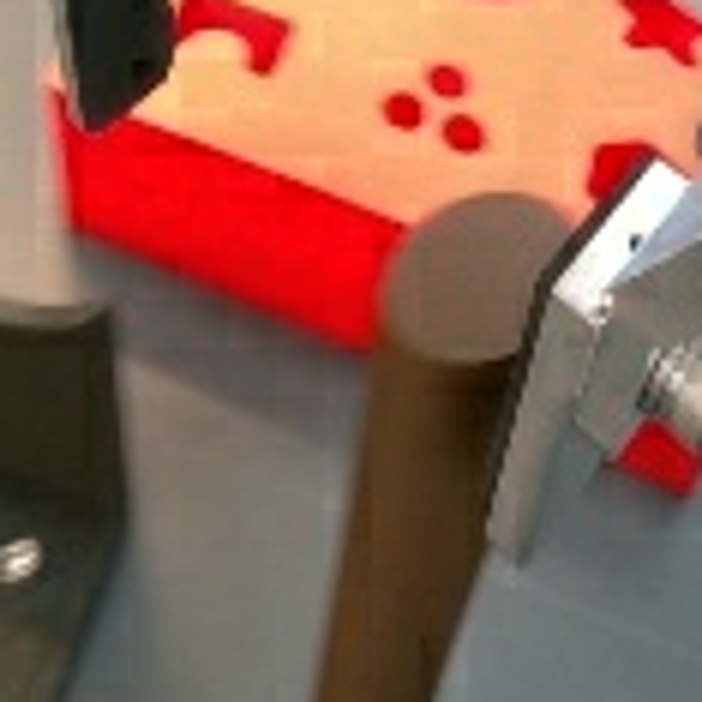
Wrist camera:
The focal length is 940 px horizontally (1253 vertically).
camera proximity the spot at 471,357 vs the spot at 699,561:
The spot at 471,357
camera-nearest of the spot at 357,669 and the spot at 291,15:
The spot at 357,669
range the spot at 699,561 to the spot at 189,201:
186 mm
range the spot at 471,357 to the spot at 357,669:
73 mm
